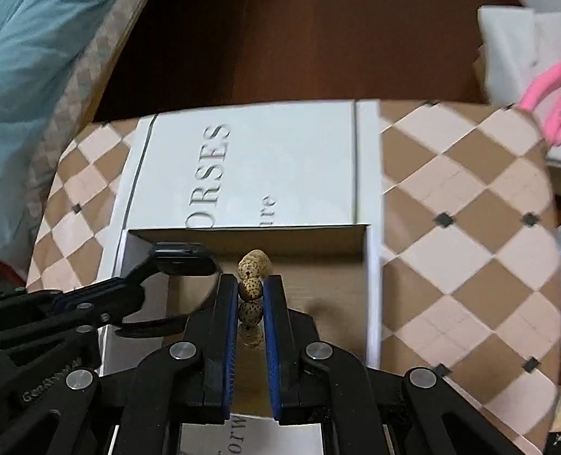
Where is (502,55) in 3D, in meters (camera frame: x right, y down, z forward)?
(0.499, -0.357, 0.549)

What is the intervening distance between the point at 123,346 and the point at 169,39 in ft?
3.945

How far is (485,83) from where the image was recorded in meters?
0.627

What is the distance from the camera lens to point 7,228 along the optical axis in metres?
0.337

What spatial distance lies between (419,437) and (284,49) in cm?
105.3

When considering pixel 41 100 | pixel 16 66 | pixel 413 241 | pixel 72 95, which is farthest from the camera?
pixel 72 95

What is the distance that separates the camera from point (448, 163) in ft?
0.874

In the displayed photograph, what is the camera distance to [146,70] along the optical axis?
3.424 feet

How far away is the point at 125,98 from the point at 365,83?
2.618 ft

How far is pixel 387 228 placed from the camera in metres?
0.265

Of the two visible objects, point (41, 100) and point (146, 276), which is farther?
point (41, 100)

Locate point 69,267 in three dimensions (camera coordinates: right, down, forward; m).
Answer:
(-0.235, 0.049, 0.324)

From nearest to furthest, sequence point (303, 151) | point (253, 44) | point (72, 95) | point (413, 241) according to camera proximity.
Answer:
point (413, 241) → point (303, 151) → point (72, 95) → point (253, 44)

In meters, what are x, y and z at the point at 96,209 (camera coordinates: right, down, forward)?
(-0.205, -0.017, 0.339)

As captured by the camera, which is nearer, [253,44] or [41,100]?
[41,100]

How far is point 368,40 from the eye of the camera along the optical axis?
2.866 feet

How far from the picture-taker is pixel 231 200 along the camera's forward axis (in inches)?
11.97

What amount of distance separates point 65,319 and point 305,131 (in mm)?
256

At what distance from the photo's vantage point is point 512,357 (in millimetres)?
207

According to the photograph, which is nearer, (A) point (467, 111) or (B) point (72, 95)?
(A) point (467, 111)

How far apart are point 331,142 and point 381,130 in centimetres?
4.8

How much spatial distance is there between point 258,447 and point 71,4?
26.74 inches

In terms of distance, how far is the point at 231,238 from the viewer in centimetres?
23.8
